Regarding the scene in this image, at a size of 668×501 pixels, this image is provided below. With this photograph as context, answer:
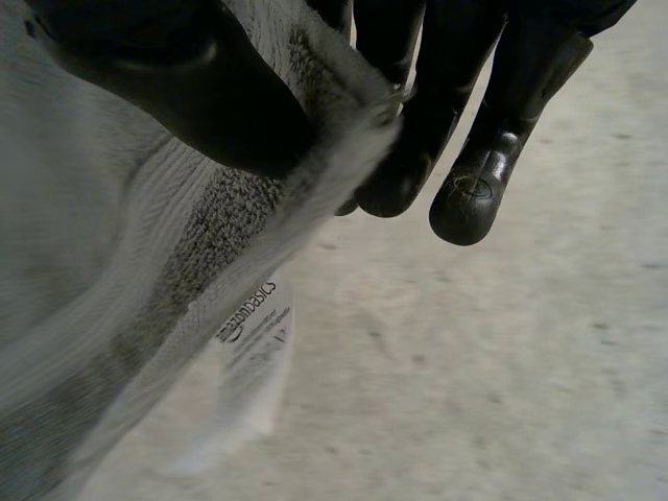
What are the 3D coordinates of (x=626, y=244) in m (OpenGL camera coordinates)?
(0.438, 0.003, -0.602)

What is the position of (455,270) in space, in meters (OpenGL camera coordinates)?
(0.171, -0.033, -0.563)

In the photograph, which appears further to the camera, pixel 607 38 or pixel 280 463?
pixel 607 38

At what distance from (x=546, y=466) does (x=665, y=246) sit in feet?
1.21

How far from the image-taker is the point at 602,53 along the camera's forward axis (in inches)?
27.61

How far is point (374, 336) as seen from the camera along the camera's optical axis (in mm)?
527

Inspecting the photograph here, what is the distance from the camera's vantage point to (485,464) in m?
0.50

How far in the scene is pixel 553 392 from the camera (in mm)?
532

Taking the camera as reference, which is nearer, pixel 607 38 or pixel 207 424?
pixel 207 424

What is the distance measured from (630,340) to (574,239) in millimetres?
157

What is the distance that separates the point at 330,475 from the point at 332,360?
130 mm

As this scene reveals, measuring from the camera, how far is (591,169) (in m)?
0.63

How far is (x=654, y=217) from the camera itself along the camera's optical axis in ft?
2.02

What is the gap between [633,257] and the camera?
59.8 centimetres

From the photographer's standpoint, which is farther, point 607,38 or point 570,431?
point 607,38

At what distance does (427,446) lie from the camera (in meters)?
0.50

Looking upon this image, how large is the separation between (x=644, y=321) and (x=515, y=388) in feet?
0.73

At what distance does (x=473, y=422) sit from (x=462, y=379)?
0.05 meters

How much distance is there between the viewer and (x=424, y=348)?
20.89 inches

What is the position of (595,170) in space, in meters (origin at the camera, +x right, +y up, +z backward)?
(0.412, 0.119, -0.633)

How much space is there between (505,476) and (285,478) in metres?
0.27
